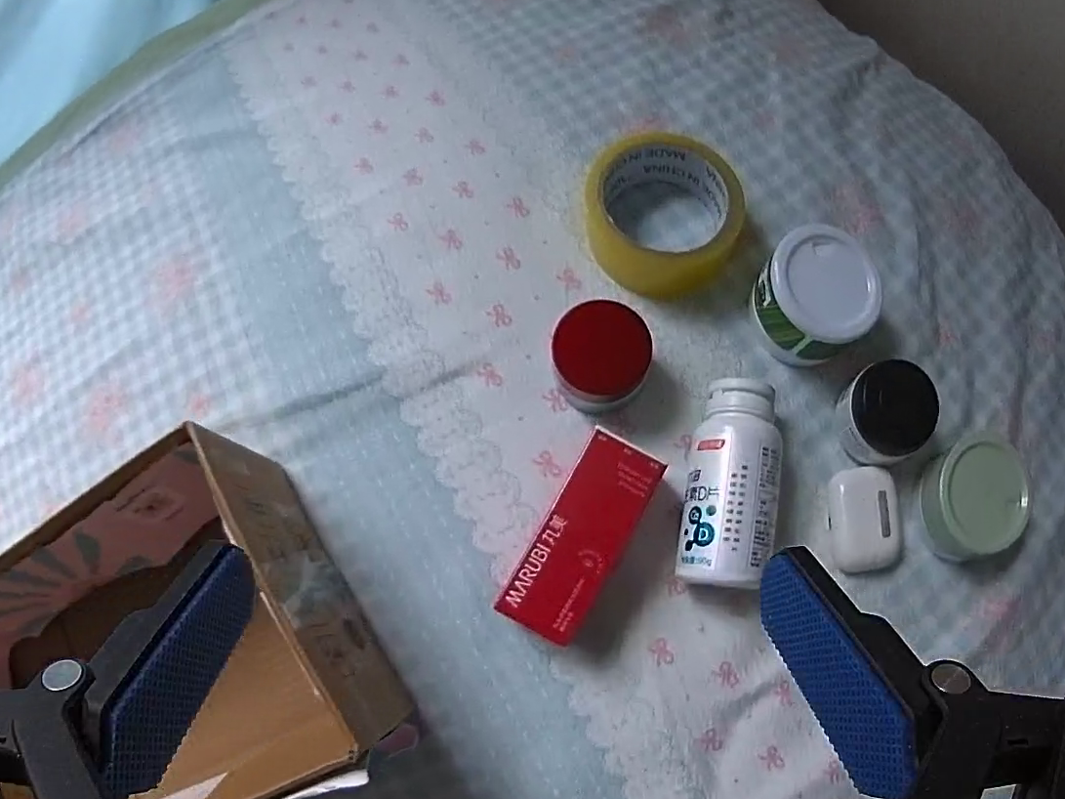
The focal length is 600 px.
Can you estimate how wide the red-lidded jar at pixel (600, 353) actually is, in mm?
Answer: roughly 53 mm
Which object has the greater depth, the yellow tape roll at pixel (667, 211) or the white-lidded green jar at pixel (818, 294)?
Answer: That's the yellow tape roll.
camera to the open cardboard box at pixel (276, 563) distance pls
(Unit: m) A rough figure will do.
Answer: Maybe 0.24 m.
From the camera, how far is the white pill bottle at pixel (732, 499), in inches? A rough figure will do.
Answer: Around 11 in.
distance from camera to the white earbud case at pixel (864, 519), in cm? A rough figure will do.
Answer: Around 28 cm.
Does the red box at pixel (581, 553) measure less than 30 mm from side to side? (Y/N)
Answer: N
